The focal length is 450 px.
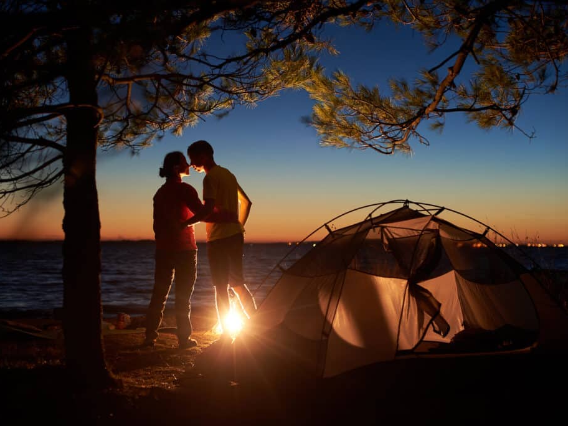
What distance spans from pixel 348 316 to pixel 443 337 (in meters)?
1.27

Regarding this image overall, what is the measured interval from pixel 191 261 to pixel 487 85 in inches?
144

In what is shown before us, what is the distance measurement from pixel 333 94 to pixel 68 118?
3084mm

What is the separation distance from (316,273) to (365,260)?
0.52 metres

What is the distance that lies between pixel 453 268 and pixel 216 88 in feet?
10.4

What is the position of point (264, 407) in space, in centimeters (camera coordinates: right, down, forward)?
(-14, 140, 324)

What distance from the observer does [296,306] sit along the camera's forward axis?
4.64 m

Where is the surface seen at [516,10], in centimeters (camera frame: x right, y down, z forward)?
(213, -185, 416)

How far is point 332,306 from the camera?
4.15 meters

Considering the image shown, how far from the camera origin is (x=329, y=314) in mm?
4094

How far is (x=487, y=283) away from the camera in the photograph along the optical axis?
4829mm

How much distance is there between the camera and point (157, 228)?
4719 mm

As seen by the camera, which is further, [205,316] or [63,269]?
[205,316]

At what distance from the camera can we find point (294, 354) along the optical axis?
13.8ft

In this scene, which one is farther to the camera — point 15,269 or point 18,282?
point 15,269

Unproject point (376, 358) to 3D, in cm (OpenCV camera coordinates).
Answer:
(83, 131, 406)

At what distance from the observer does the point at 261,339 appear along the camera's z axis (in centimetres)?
466

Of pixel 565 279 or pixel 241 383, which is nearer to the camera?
pixel 241 383

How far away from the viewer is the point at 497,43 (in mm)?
4626

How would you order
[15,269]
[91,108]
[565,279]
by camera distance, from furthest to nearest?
[15,269], [565,279], [91,108]

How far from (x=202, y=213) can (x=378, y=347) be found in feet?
6.76

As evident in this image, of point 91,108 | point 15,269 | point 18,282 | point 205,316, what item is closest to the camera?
point 91,108

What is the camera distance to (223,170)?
455 centimetres
